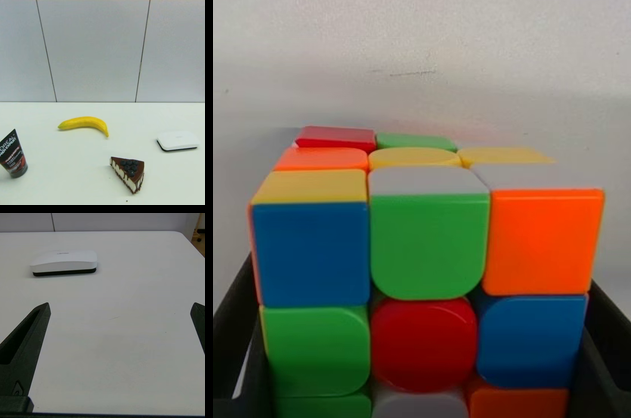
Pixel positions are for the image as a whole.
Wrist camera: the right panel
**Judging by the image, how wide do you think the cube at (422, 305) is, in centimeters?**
The cube at (422, 305): about 2.0 centimeters.

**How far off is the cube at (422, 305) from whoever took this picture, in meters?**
It's roughly 0.088 meters from the lens.

